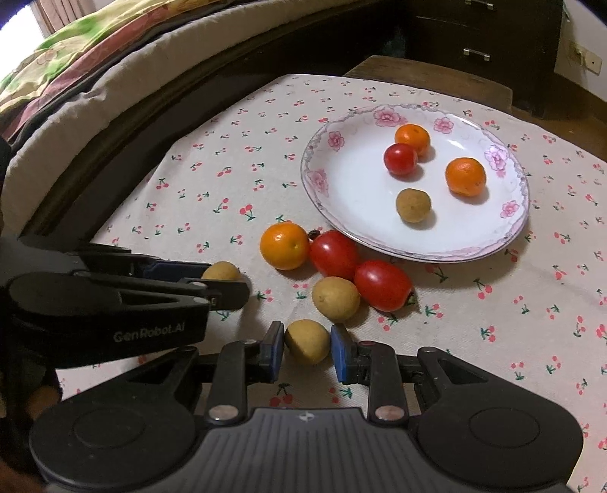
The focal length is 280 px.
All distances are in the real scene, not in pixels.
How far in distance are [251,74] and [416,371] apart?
18.07 inches

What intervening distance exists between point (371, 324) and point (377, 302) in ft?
0.061

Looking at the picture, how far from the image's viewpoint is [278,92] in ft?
1.200

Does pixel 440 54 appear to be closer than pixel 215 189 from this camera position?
No

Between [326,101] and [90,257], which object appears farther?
[326,101]

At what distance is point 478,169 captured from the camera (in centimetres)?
17.9

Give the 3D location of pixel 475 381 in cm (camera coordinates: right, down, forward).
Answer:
(4.9, 3.4, 6.6)

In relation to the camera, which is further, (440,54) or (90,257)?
(440,54)

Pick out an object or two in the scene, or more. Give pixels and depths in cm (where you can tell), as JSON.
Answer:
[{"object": "bed", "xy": [76, 76]}, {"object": "white flowered plate", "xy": [342, 190], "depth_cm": 22.3}, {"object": "dark dresser", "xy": [474, 38]}]

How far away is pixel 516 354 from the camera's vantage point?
140mm

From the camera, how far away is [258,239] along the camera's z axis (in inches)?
8.82

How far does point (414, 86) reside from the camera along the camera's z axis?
34.2 centimetres

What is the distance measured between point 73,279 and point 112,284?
0.018 metres

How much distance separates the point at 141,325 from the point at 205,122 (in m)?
0.345

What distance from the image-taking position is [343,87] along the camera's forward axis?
34.4cm

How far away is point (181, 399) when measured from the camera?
0.064 metres

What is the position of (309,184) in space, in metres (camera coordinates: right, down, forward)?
(0.002, -0.057, 0.200)

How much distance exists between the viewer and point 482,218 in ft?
0.610
